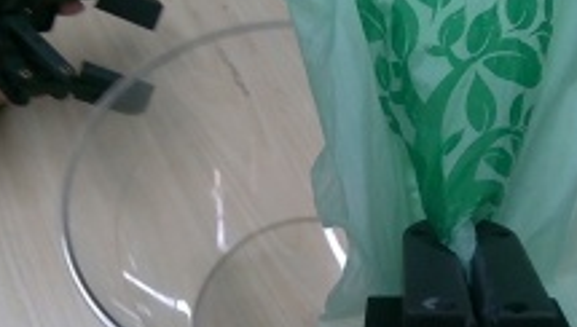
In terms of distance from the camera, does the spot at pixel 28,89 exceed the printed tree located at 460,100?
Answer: Yes
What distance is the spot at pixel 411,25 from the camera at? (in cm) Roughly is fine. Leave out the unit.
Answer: 10
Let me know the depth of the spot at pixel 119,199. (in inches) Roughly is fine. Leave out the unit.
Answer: 16
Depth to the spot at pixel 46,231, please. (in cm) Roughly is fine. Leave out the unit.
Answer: 40
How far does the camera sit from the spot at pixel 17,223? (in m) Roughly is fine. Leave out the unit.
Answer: 0.41
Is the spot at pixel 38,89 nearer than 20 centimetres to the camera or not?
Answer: No
